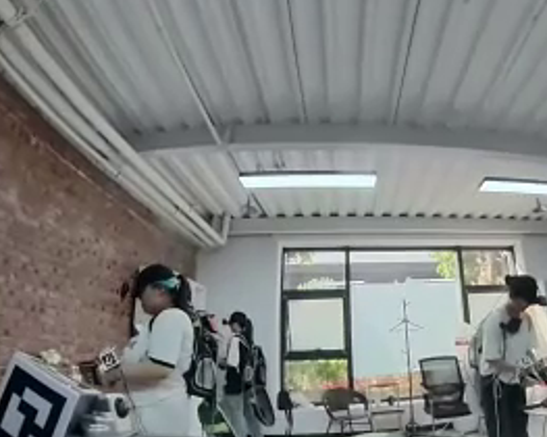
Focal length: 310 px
The camera is separated from the spot at pixel (452,186) by 3.31 meters.
The camera sees the spot at pixel (356,194) at a depth of 3.79 meters.
The z-distance from the camera to the spot at pixel (163,188) is 3.25 meters.
Depth-wise, of the spot at pixel (379,207) and the spot at pixel (315,103), the nearer is the spot at pixel (315,103).
The spot at pixel (466,109) has a depth from the camera of 2.21 meters.
The spot at pixel (385,75) appears at a camera distance of 2.14 meters.
The spot at pixel (379,207) and the spot at pixel (385,75) sit about 2.17 meters from each other.
